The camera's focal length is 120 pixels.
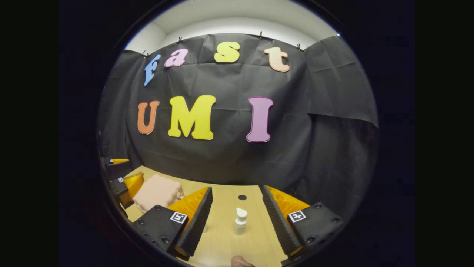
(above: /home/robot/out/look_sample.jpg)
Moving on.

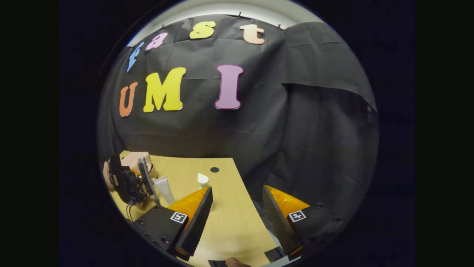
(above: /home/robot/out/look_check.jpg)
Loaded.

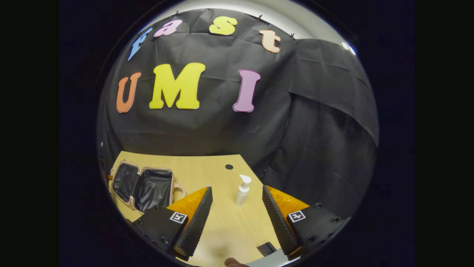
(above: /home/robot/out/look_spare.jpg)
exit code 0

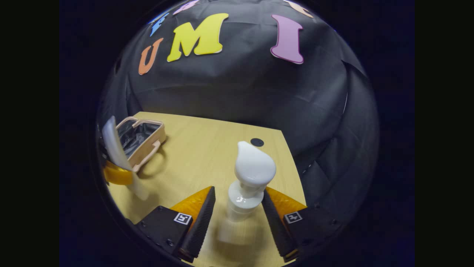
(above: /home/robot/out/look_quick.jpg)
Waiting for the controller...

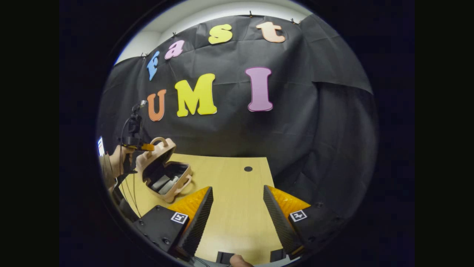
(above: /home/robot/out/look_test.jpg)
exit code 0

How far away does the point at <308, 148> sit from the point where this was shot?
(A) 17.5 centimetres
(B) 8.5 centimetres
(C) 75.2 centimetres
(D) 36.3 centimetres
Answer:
C
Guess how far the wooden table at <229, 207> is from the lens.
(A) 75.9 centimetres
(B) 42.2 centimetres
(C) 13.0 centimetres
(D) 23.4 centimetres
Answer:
B
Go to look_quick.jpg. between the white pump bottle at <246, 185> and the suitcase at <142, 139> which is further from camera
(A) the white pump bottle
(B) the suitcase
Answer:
B
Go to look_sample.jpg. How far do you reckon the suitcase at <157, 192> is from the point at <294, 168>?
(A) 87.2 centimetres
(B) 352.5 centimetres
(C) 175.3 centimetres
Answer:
A
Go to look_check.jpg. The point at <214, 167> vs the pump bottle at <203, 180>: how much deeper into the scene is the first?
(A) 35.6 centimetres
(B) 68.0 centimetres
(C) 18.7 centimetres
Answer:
A
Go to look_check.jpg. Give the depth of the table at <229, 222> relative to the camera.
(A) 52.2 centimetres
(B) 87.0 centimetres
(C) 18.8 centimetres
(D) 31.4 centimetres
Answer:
D
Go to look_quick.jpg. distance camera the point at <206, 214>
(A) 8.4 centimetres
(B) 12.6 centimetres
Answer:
A
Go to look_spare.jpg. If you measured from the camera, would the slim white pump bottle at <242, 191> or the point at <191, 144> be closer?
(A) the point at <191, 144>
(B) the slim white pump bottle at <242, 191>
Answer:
B
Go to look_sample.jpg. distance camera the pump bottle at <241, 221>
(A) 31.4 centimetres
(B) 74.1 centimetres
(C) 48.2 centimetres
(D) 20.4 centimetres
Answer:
A
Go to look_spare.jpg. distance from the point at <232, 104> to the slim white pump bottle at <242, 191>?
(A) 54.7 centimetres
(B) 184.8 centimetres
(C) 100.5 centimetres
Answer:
A
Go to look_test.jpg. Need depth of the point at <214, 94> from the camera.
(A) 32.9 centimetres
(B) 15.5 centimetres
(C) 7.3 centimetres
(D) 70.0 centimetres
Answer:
D
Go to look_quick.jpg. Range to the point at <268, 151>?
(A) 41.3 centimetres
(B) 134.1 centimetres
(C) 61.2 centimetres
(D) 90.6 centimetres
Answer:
A
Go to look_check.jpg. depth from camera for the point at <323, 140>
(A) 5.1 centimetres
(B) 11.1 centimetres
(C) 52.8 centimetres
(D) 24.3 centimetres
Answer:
C
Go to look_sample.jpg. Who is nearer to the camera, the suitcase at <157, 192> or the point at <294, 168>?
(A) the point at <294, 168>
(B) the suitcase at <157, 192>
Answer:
B
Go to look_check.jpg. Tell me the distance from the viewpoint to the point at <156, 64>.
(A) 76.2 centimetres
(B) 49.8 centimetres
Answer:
B
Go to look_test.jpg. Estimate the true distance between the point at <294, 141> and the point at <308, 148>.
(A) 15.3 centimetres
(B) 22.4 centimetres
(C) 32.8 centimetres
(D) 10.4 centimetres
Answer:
A
